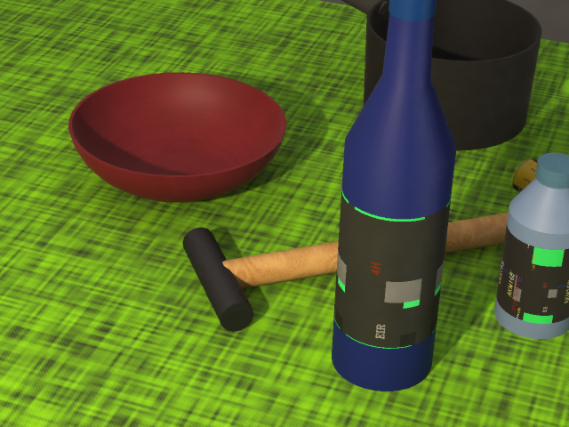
Can you tell how far the hammer at (296, 264) is from the camera? approximately 1074 mm
Which lies at the greater depth: the pot at (469, 87) or the bottle at (394, 215)? the pot
Which lies at a shorter distance from the camera: the bowl at (177, 134) or pixel (558, 207)? pixel (558, 207)
Tell me the distance between the camera and pixel (529, 317). approximately 1025 mm
Estimate how far the bottle at (394, 215) lies from the hammer at (296, 264) in the physical scene. approximately 196 mm
